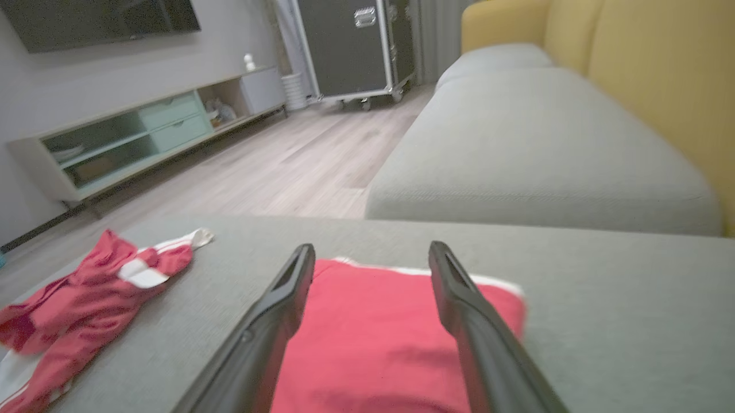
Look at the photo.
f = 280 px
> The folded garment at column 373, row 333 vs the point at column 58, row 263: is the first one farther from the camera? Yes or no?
no
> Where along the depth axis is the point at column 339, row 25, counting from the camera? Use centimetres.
approx. 218.2 centimetres
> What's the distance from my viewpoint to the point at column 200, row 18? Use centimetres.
approx. 227.6 centimetres
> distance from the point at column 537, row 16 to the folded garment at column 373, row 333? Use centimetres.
approx. 262.8 centimetres
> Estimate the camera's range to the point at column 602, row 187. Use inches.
approx. 16.2 inches
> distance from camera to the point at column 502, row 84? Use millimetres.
approx. 932 millimetres
